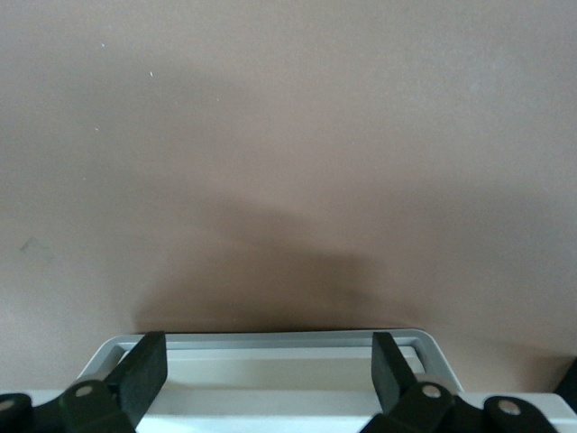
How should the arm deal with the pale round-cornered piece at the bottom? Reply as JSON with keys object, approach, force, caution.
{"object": "pale grey-white round-cornered piece", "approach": "move in slowly and confirm what it is and whether it's fixed before gripping", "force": "light", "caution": "avoid knocking or scraping the rim"}
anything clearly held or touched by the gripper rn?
Can't tell; no clear grasp visible
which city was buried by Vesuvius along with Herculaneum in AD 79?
Pompeii
Which of these is closer to the viewer: the point near [270, 341] or the spot at [447, 183]?
The spot at [447, 183] sits closer.
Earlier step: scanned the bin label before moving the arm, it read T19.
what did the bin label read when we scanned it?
T19
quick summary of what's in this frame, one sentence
A plain beige-brown surface with soft shadows fills most of the view, with a pale grey-white round-cornered piece and black gripper parts along the bottom edge.
